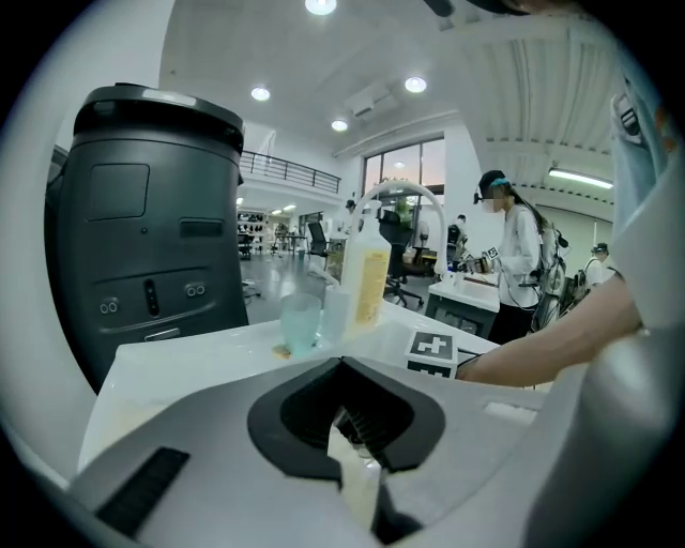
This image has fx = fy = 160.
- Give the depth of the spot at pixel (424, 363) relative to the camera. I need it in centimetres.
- The depth is 17 cm.
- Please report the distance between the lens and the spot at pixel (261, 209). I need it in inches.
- It's about 197 in away.
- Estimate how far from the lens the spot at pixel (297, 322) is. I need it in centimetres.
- It's roughly 28 cm from the lens.
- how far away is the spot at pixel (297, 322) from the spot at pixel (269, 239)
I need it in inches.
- Roughly 204 in in a straight line.
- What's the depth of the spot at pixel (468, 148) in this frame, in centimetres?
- It's 283 cm away.
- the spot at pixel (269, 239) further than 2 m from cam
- Yes
